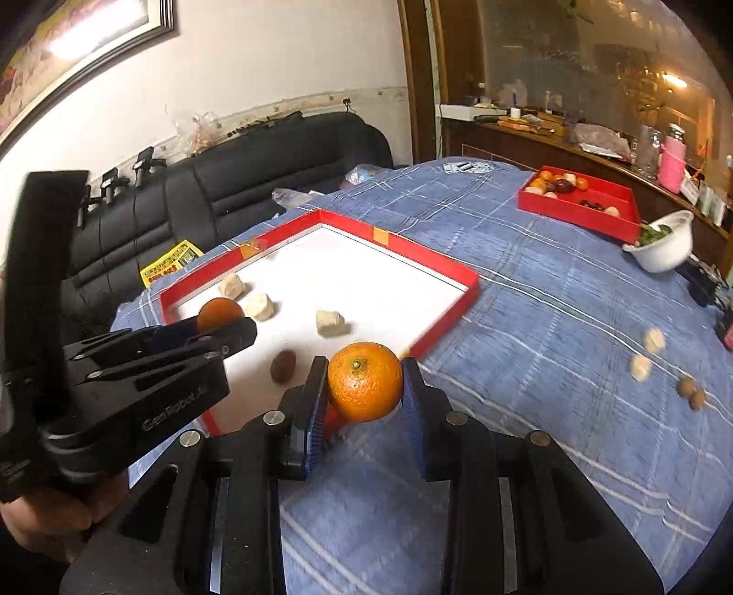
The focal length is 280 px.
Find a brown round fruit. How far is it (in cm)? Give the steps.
Location: (283, 364)
Endpoints: (280, 384), (285, 350)
Span in the image = sqrt((285 - 280)^2 + (384 - 350)^2) = 34 px
True span ≈ 2.7 cm
Distance from the camera = focal length * true span / span in the image = 280 * 2.7 / 34 = 22.2 cm
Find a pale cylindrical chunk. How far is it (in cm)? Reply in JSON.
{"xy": [258, 308], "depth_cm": 25.6}
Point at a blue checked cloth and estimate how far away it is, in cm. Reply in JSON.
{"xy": [548, 339], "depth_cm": 21.3}
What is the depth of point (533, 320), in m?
0.234
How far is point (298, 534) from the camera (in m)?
0.124
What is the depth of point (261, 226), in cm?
43.0
